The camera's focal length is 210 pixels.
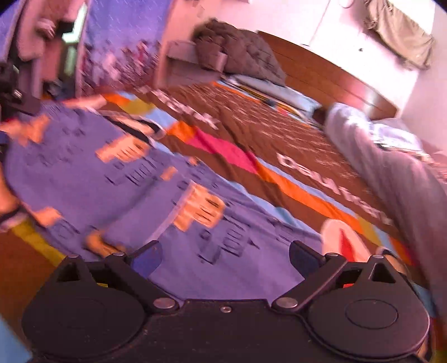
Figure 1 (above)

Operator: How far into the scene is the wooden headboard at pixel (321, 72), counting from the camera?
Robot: 4.6 feet
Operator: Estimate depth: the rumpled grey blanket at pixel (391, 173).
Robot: 1.8 feet
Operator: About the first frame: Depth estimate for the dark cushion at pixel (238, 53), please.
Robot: 3.7 feet
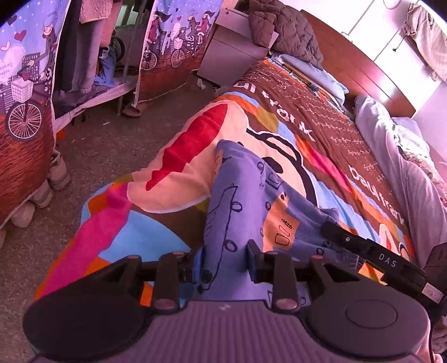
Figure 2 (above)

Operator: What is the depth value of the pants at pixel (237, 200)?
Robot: 0.6 feet
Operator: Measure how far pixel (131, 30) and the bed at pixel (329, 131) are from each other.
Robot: 3.5 feet
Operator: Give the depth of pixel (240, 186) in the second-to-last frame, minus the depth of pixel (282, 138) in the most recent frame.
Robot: -0.4 feet
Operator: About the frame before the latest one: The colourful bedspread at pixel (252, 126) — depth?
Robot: 2.1 feet
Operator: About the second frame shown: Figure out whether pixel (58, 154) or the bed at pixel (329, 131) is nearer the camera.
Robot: pixel (58, 154)
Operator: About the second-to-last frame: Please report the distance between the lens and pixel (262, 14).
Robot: 4.3 feet
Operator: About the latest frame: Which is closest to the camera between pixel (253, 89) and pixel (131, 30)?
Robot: pixel (253, 89)
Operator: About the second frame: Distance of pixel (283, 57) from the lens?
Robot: 3.8 feet
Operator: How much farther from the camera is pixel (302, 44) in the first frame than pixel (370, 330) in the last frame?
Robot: 4.4 feet
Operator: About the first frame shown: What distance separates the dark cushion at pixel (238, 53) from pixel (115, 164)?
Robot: 4.2 feet
